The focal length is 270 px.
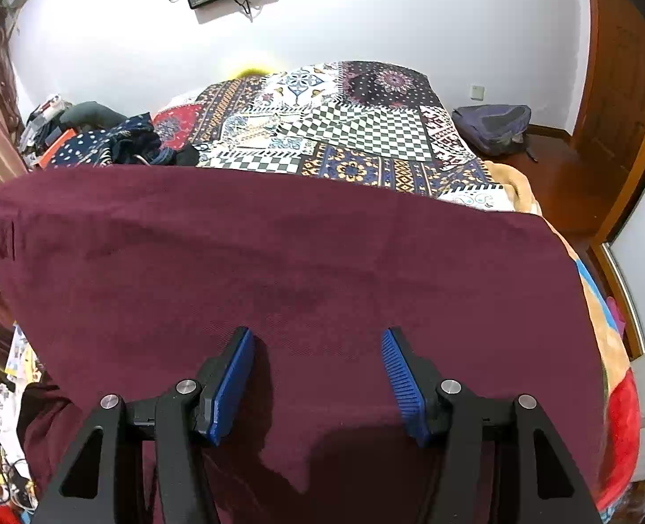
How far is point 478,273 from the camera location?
5.74 inches

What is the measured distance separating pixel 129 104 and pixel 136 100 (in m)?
0.058

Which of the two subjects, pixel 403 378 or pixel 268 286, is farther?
pixel 268 286

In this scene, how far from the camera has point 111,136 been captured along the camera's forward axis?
0.987 ft

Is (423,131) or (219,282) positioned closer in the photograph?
(219,282)

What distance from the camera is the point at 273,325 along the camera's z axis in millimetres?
120

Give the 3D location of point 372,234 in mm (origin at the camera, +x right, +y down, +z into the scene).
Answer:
(28, -16, 151)

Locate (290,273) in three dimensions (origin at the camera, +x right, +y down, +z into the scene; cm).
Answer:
(-1.6, 0.6, 13.7)

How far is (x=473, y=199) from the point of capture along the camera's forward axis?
0.856 ft

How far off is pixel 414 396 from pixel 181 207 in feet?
0.494

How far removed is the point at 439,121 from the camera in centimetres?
48.9

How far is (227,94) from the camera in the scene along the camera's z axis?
0.601m

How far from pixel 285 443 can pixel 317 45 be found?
1.475 m

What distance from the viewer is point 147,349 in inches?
4.08

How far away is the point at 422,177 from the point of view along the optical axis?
376mm

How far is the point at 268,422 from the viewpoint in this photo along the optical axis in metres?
0.095

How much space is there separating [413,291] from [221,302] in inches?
3.81

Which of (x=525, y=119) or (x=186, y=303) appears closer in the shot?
(x=186, y=303)

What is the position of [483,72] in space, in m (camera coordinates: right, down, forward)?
(0.908, -1.060, 1.060)

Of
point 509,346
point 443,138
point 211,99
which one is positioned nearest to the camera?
point 509,346

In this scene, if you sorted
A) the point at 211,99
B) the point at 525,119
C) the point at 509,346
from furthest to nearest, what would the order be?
the point at 525,119 > the point at 211,99 > the point at 509,346

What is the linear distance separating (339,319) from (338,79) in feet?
2.100

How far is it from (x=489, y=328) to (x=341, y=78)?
652 mm
